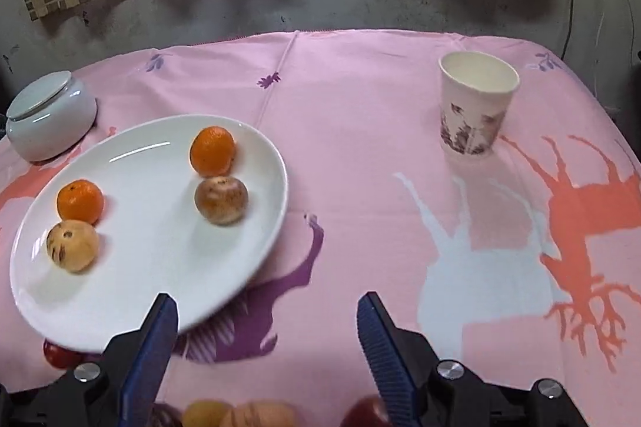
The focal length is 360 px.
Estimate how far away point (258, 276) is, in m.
0.256
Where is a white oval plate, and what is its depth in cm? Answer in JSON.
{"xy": [158, 244], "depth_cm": 28.6}
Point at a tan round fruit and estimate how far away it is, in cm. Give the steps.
Location: (220, 197)
Opposite edges: (195, 201), (248, 201)
Span in the image = 248 - 195 = 53 px
True span ≈ 4.1 cm
Distance = focal length · true span / span in the image = 360 · 4.1 / 53 = 27.8 cm
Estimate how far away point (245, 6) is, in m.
0.896
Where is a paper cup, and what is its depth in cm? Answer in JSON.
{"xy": [465, 120], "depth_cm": 25.9}
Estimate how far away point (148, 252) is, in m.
0.282
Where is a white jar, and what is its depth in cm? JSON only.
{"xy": [53, 112], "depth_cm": 38.8}
